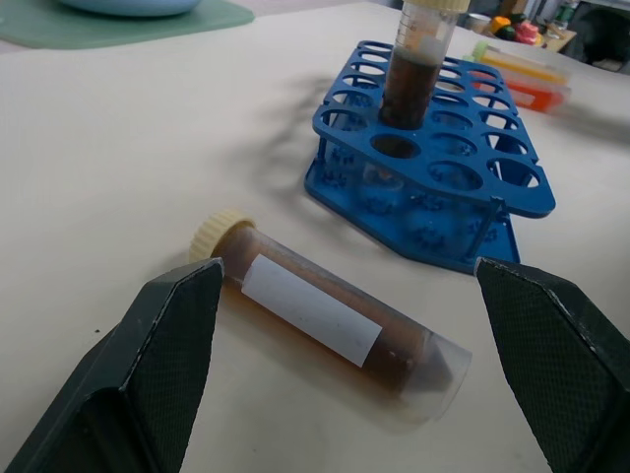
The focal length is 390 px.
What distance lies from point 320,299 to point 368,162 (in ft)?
0.280

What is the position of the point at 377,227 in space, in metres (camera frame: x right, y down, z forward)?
(0.034, -0.006, 0.217)

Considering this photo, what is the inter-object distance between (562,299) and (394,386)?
0.086 metres

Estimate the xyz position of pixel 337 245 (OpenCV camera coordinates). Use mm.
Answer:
(11, 4, 210)

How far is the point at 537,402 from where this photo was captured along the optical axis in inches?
2.91

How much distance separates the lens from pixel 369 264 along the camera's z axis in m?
0.202

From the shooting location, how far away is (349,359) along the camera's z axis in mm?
145

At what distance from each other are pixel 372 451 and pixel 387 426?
0.42 inches

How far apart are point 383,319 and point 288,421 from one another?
0.049m

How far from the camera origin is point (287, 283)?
0.497 ft

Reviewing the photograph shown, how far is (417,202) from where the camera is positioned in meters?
0.231

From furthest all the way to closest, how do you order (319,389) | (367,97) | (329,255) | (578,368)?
(367,97), (329,255), (319,389), (578,368)

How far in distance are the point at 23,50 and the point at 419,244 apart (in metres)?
0.405

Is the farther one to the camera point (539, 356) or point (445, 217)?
point (445, 217)

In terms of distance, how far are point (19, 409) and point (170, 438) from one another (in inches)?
3.79

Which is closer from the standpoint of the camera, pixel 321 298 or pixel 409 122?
pixel 321 298

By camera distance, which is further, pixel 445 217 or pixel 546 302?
pixel 445 217

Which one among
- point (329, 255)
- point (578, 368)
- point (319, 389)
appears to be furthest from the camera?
point (329, 255)

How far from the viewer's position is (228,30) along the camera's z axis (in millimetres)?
503

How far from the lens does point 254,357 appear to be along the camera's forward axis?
14.9 cm

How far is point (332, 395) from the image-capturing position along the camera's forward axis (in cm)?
14.2

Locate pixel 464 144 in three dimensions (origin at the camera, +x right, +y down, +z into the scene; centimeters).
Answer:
(8.6, -5.5, 22.5)

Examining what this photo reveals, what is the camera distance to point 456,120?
0.249 meters
